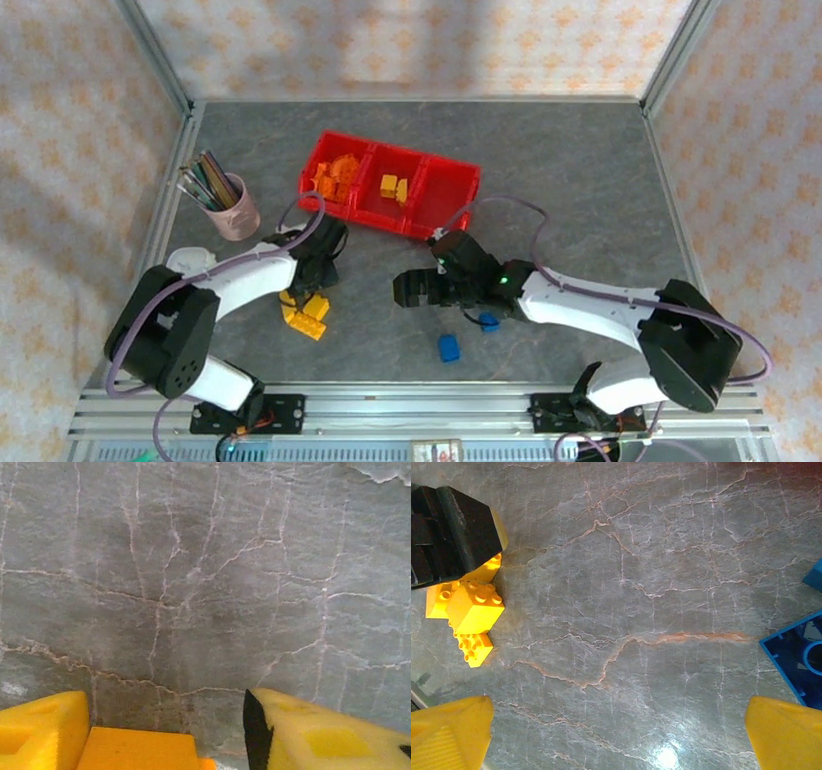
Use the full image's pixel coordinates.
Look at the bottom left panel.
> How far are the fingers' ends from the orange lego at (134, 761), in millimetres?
16mm
